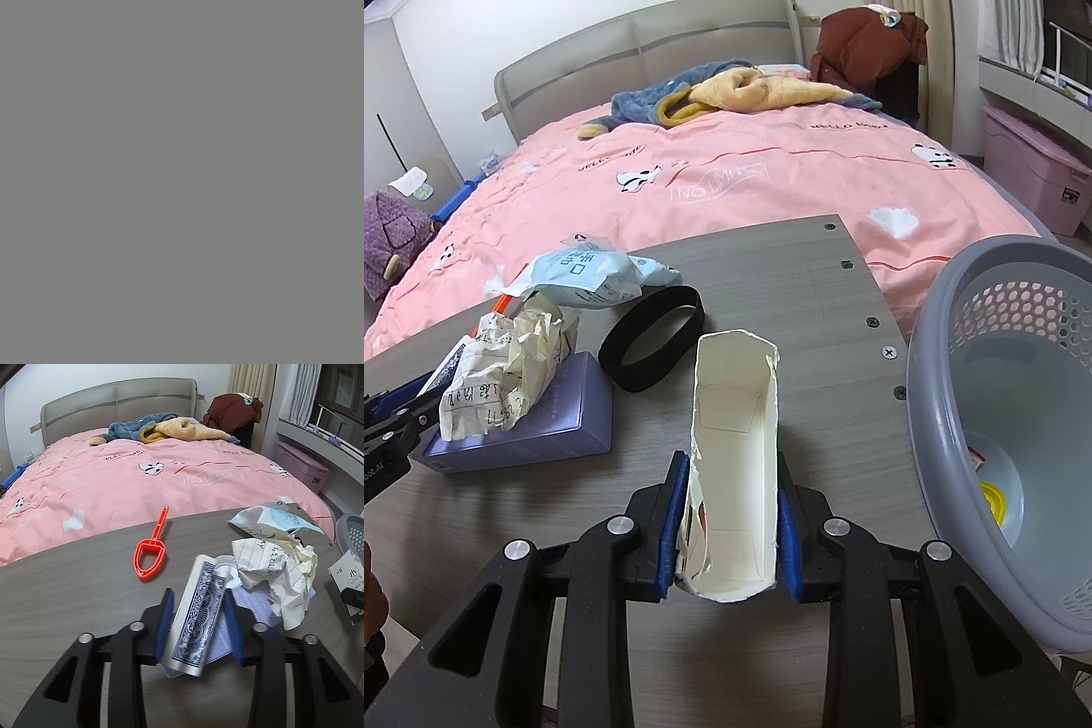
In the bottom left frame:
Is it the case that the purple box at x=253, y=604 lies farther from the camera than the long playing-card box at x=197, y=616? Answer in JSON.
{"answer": true}
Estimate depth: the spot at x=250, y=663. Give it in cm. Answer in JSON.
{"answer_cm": 5.7}
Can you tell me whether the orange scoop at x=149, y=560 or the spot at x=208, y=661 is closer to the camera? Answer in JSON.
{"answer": "spot at x=208, y=661"}
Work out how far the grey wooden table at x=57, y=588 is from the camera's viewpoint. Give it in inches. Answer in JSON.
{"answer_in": 6.2}
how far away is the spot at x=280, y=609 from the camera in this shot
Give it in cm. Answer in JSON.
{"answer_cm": 8.9}
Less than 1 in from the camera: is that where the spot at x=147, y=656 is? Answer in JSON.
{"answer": false}
